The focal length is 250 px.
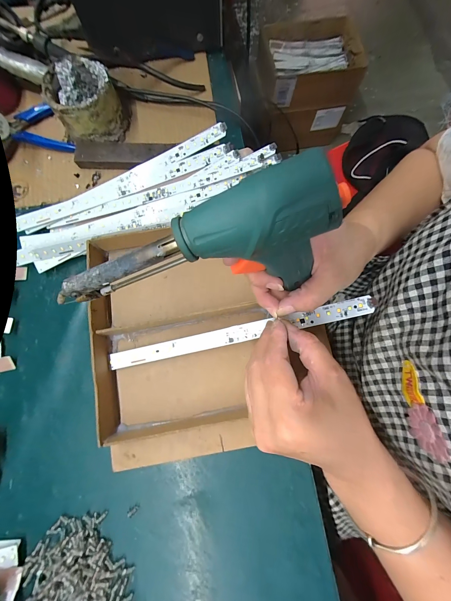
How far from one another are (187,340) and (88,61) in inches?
14.04

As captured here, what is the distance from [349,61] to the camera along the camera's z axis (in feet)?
2.978

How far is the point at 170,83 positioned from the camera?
338mm

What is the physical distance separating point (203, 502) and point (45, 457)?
0.177 metres

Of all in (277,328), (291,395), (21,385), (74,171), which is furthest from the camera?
(74,171)

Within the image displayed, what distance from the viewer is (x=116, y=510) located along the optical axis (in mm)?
259

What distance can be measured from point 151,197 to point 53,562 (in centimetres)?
39.7

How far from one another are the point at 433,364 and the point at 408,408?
2.17 inches

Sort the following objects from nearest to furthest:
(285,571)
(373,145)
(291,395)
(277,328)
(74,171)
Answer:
(291,395), (277,328), (285,571), (74,171), (373,145)

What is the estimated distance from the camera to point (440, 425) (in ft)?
0.586

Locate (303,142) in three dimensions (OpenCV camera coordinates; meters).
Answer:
(0.354, -0.717, 1.121)

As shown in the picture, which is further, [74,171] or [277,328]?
[74,171]

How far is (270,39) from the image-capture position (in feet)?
2.921

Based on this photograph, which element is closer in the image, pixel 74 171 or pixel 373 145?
pixel 74 171

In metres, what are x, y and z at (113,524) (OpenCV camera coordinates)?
(-0.115, 0.230, 0.254)

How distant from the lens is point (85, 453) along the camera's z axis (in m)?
0.272

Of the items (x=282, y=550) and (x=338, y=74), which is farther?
(x=338, y=74)

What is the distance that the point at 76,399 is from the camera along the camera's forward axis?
28.1 centimetres

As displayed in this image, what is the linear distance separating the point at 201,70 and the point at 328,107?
2.865ft

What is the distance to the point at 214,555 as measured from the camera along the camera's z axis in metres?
0.247

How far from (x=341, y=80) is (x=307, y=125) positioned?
16.9 cm

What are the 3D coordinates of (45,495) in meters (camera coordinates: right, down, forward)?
(-0.190, 0.207, 0.262)

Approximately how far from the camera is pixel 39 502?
0.853ft
